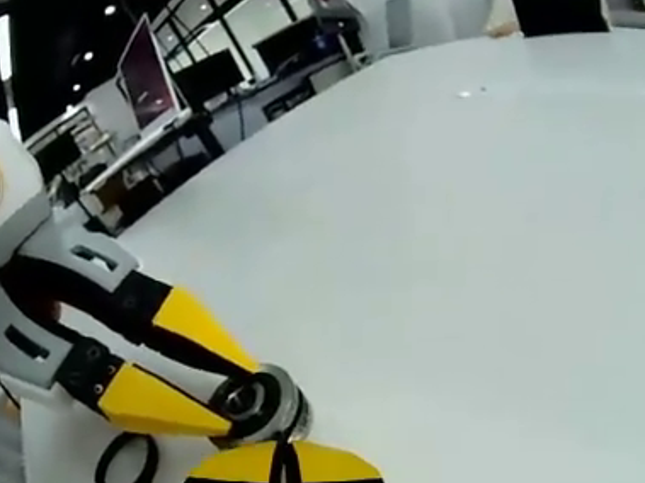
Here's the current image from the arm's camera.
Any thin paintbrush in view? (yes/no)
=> No.
How far away does the spot at pixel (490, 208) sit from the point where this was shot?
=> Roughly 8 inches.
hey which is further back, the spot at pixel (179, 371) or the spot at pixel (147, 403)
=> The spot at pixel (179, 371).
